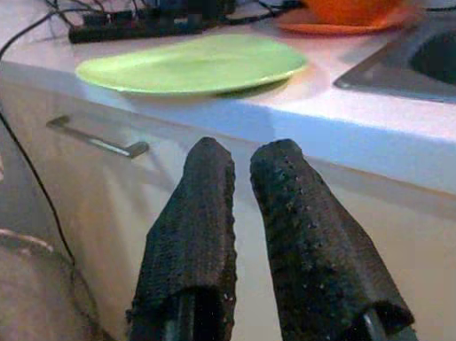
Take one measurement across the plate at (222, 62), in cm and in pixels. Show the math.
Physical size ≈ 21.6 cm
Edge pixels: (85, 80), (300, 53)
Apparent size = √((300 − 85)² + (80 − 53)²) = 217 px
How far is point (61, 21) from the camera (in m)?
0.778
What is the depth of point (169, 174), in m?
0.435
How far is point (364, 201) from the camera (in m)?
0.264
